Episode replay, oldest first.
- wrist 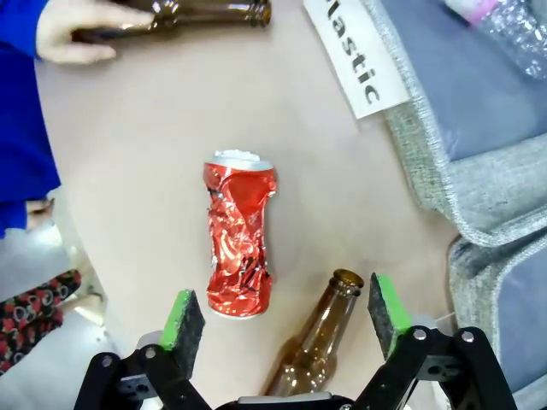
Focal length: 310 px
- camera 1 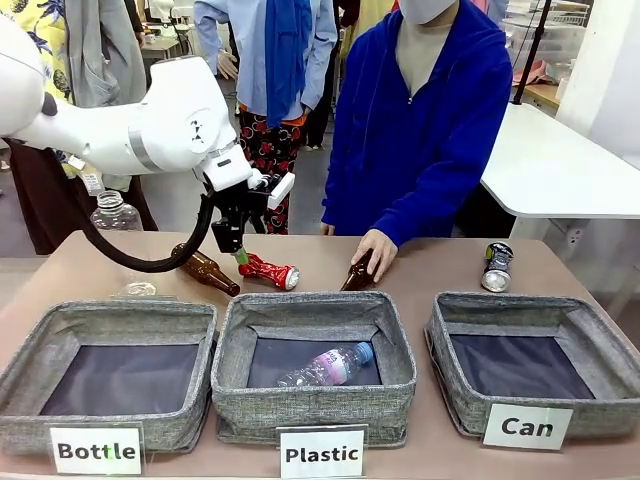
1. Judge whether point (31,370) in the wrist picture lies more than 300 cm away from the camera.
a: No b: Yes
a
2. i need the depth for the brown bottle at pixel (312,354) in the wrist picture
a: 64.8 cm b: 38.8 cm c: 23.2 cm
c
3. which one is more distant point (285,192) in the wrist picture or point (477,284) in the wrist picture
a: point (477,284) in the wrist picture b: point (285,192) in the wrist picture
b
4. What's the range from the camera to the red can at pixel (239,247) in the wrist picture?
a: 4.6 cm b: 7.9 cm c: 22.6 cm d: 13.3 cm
c
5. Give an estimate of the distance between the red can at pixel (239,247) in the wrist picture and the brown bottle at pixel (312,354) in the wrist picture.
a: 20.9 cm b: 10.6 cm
b
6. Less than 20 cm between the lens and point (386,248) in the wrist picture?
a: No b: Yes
a
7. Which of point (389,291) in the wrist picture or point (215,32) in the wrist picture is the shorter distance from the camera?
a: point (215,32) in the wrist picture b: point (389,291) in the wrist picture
b
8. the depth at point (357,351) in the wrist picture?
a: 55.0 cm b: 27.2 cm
b
